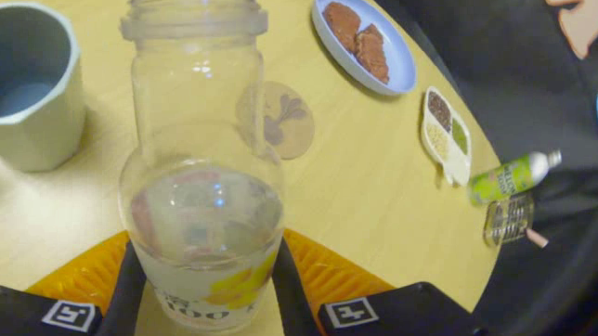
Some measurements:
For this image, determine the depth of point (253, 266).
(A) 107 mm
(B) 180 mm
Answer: (A) 107 mm
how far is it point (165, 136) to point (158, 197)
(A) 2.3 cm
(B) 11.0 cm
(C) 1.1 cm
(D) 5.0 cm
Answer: (A) 2.3 cm
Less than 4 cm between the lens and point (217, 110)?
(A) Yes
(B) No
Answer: (B) No
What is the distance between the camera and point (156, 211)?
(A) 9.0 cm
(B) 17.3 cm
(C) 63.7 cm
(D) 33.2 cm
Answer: (A) 9.0 cm
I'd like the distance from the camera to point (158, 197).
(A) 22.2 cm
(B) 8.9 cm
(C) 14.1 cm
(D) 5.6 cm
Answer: (B) 8.9 cm
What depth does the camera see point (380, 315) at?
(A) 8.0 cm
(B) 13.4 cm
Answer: (A) 8.0 cm
